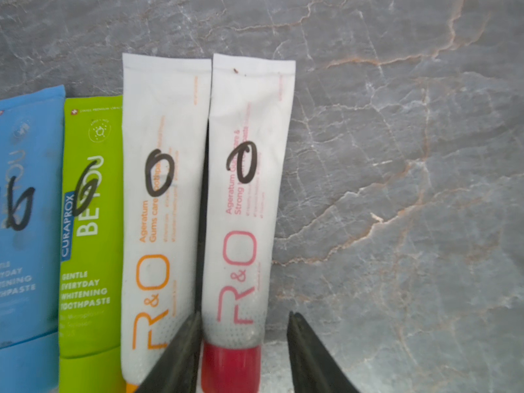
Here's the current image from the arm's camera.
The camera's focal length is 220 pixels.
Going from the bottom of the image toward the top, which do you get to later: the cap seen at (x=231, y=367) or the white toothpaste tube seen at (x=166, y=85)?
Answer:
The white toothpaste tube.
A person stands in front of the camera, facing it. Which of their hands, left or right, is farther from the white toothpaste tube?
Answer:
Left.
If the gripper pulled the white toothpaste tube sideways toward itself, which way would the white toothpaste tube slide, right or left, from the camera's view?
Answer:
Right.
